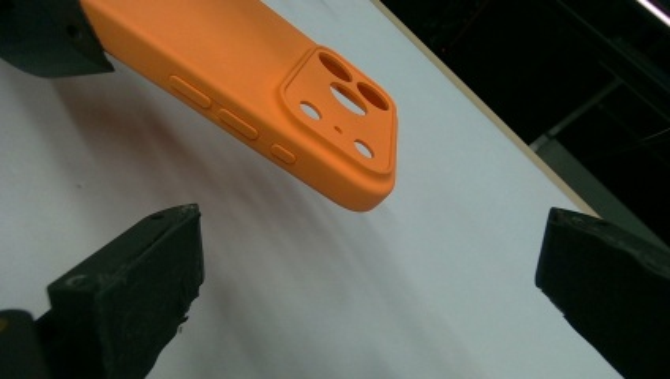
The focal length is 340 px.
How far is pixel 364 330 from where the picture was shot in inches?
5.93

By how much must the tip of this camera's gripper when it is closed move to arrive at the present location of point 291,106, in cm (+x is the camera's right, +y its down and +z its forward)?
(-2.0, -2.7, -2.7)

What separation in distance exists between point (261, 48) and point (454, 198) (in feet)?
0.625

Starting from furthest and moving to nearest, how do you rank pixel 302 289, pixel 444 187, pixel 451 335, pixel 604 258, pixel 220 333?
pixel 444 187
pixel 451 335
pixel 302 289
pixel 220 333
pixel 604 258

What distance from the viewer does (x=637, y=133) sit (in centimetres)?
138.7

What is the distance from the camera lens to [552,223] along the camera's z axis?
0.273ft

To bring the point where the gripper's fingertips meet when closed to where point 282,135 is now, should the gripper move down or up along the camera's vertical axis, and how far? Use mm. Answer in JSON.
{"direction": "up", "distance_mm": 21}

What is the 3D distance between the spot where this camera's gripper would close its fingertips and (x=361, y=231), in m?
0.076

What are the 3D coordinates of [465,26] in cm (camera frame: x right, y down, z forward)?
(62.6, -78.3, 163.6)

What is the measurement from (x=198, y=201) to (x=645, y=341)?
15.0 centimetres

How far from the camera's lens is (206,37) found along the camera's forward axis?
8.8 cm

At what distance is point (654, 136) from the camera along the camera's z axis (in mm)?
1362

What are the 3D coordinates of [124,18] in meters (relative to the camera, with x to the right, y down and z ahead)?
(-0.052, -0.042, 0.084)

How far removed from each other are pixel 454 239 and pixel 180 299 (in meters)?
0.185

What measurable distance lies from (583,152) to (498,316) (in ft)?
5.425

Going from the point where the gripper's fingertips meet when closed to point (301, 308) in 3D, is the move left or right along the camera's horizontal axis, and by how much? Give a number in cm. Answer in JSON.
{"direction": "left", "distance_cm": 2.3}

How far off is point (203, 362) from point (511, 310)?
0.173 m

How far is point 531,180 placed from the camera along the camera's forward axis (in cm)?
33.4

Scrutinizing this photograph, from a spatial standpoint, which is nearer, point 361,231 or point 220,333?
point 220,333

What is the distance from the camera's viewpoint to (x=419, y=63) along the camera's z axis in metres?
0.381

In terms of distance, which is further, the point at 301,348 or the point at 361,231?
the point at 361,231

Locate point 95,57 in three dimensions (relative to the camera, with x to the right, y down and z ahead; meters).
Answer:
(-0.063, -0.035, 0.090)

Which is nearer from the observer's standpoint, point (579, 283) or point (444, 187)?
point (579, 283)

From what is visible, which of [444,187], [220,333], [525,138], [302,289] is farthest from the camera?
[525,138]

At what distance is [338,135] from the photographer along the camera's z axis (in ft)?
0.307

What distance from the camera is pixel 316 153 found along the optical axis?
0.312 feet

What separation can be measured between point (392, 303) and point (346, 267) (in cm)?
2.8
